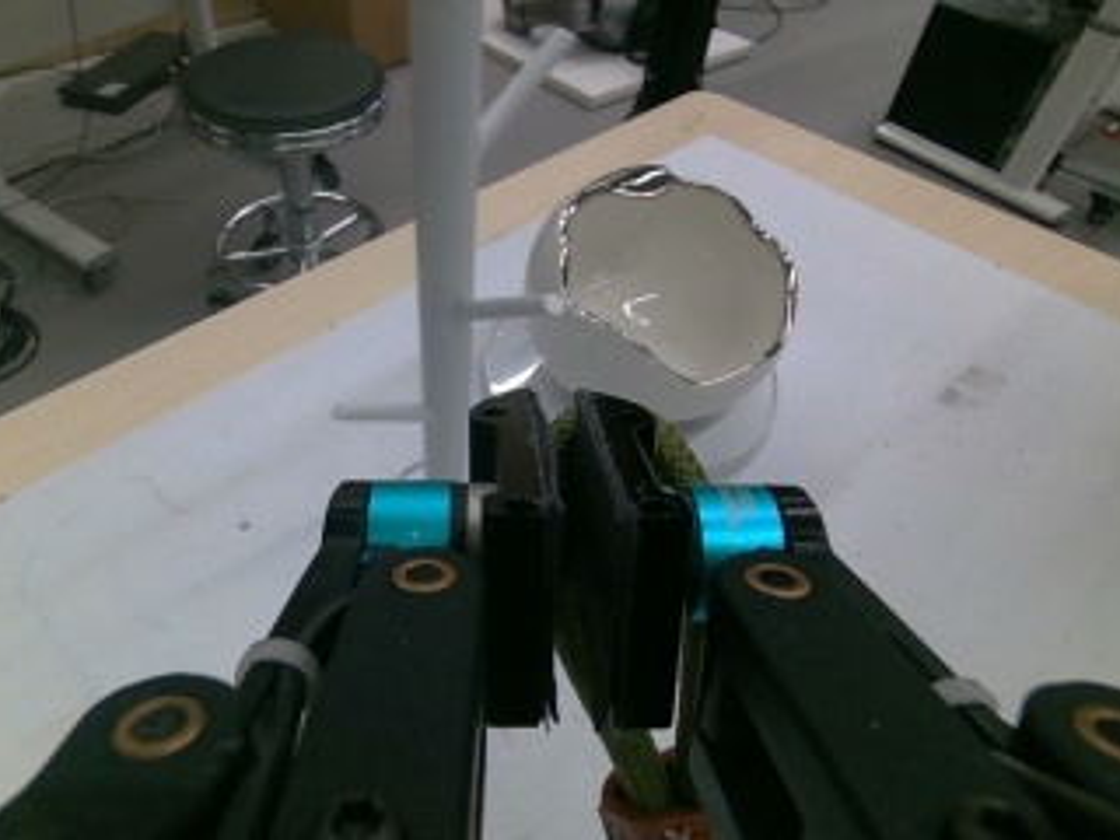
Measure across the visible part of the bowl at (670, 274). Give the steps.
Physical size ≈ 13.3 cm
Edges: (532, 249), (788, 335)
Size in pixels = sqrt((788 - 532)^2 + (335 - 249)^2) = 270 px
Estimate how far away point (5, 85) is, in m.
2.071
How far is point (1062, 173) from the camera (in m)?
1.939
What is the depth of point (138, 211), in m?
1.669
